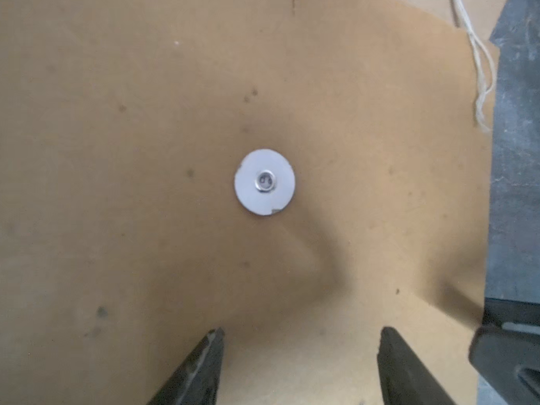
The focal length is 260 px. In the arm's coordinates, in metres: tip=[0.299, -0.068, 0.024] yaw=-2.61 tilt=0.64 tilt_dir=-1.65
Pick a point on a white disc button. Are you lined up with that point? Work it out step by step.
White disc button: pixel (264, 182)
Going straight down, the gripper lands at: (290, 335)
Error right in the image ≈ -0.011 m
Error up in the image ≈ 0.056 m
Image right, in the arm's axes = (cos(yaw), sin(yaw)) = (cos(-2.61), sin(-2.61)) = (-0.862, -0.507)
Image up, in the arm's axes = (-sin(yaw), cos(yaw)) = (0.507, -0.862)
Move = error right * image right + error up * image up = -0.011 * (-0.862, -0.507) + 0.056 * (0.507, -0.862) = (0.038, -0.043) m
New position = tip + move = (0.299, -0.068) + (0.038, -0.043) = (0.337, -0.111) m
Length of the move = sqrt(0.038^2 + (-0.043)^2) = 0.057 m
Lined up (within 0.02 m)? 0.057 >= 0.02, so no
